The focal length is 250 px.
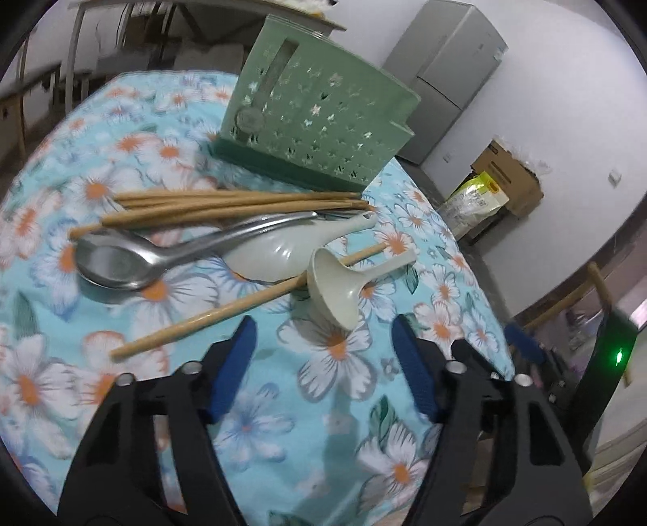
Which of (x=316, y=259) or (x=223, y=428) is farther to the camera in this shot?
(x=316, y=259)

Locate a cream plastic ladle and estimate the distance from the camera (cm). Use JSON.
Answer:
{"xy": [339, 283], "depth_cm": 17.1}

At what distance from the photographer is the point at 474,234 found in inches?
65.83

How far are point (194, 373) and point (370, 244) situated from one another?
0.198 meters

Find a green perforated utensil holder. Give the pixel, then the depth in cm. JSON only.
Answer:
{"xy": [319, 121], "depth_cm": 19.6}

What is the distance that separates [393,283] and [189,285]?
17.0 centimetres

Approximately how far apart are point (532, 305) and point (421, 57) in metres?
2.067

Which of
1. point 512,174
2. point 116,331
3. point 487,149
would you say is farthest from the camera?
point 487,149

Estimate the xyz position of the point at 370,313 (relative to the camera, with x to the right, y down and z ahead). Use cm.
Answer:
(3.5, 4.3, 18.5)

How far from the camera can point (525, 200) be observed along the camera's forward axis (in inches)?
47.87

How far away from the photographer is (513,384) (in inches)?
2.53

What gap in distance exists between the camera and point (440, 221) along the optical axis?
1.173 feet

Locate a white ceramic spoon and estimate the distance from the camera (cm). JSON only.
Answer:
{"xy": [291, 247], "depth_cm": 17.5}

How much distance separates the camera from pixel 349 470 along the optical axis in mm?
103

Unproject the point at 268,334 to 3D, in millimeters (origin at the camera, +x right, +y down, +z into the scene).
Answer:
(-32, 44, 137)

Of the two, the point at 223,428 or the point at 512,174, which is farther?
the point at 512,174

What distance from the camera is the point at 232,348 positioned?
88 millimetres

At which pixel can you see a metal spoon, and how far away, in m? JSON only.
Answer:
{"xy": [117, 263], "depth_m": 0.108}

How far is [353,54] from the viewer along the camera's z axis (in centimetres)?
14.2

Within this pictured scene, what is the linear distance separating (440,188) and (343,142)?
2260mm

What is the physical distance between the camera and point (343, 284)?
0.175 m
